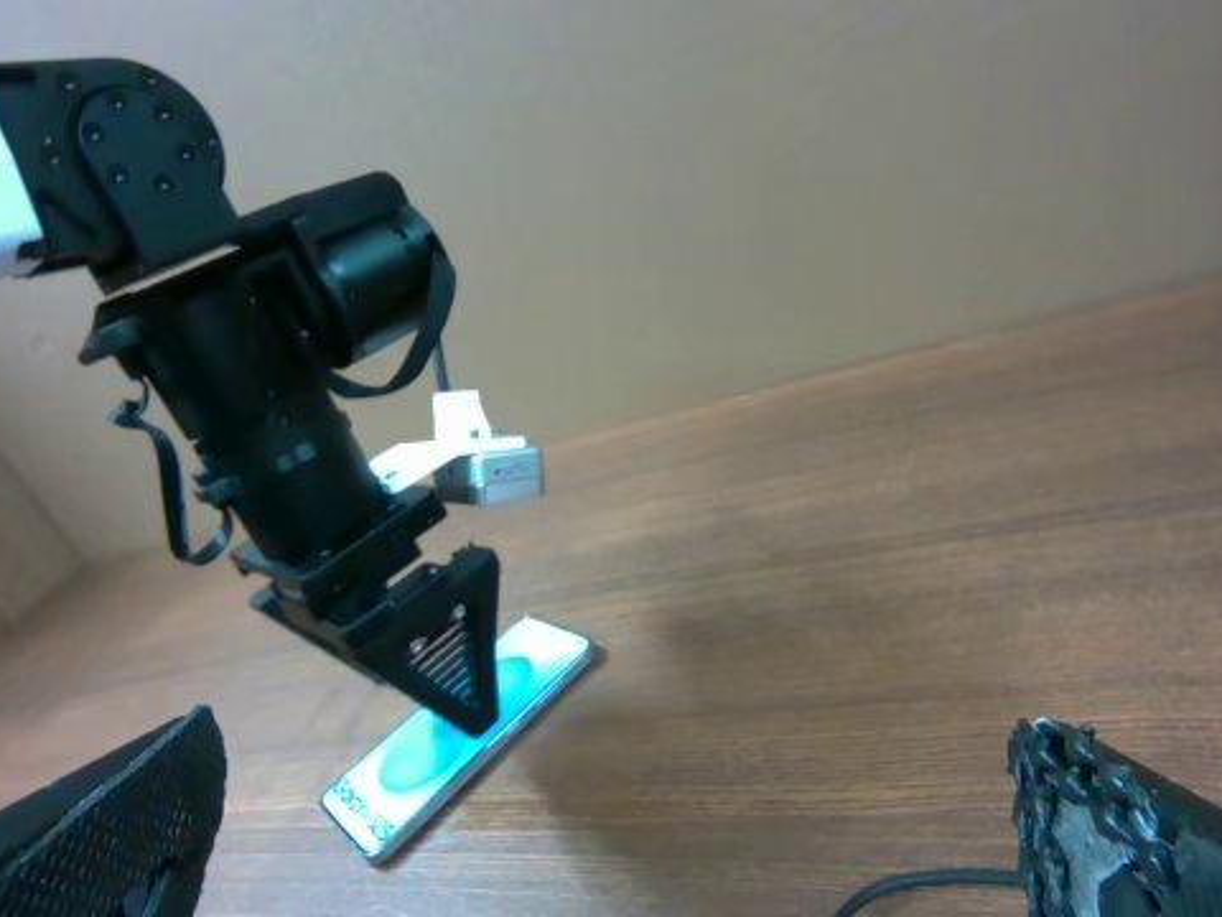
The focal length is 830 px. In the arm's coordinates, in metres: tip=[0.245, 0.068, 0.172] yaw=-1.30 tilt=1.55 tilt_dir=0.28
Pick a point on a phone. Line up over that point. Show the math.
Phone: pixel (395, 788)
Going straight down, the gripper lands: below the image
Error right in the image ~ -0.193 m
Error up in the image ~ 0.211 m
Image right, in the arm's axes = (cos(yaw), sin(yaw)) = (cos(-1.30), sin(-1.30)) = (0.267, -0.964)
Image up, in the arm's axes = (-sin(yaw), cos(yaw)) = (0.964, 0.267)
Move = error right * image right + error up * image up = -0.193 * (0.267, -0.964) + 0.211 * (0.964, 0.267) = (0.152, 0.242) m
Target = tip + move = (0.245, 0.068) + (0.152, 0.242) = (0.397, 0.310) m
Length of the move = sqrt(0.152**2 + 0.242**2) = 0.286 m
Lined up before moving (within 0.02 m)? 0.286 >= 0.02, so no
